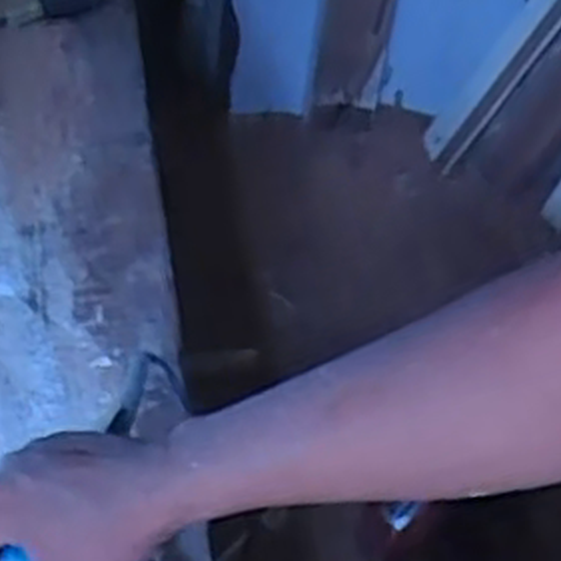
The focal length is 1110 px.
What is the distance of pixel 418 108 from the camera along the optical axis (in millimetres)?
2291

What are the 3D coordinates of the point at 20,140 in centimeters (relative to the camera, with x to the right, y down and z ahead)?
(-24.8, -13.4, 105.1)

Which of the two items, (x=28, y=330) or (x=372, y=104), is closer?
(x=28, y=330)

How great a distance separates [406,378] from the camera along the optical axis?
1.657 ft

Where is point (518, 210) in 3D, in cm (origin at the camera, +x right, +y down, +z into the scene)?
(44.1, -13.0, 217.0)

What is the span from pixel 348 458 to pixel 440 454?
0.139 feet

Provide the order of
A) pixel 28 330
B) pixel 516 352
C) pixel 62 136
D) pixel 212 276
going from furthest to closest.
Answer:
pixel 212 276 > pixel 62 136 > pixel 28 330 > pixel 516 352

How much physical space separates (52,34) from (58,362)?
44.2cm

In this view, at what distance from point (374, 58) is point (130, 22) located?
1.116 meters

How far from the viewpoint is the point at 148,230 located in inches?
38.94

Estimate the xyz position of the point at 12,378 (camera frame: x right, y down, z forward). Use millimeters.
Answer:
(-211, 77, 863)

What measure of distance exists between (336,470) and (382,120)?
71.00 inches

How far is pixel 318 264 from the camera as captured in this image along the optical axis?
6.911 feet

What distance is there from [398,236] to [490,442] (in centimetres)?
169.5

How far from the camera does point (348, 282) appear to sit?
2.112 metres

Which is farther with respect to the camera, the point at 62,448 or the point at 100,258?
the point at 100,258

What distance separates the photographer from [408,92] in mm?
2290

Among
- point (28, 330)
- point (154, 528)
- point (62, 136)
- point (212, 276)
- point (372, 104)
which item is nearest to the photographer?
point (154, 528)

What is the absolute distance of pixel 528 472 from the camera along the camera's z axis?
19.77 inches

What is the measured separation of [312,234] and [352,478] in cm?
161.9

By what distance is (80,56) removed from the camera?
115.6 cm

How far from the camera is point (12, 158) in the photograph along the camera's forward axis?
1.037 meters

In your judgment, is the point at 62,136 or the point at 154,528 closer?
the point at 154,528
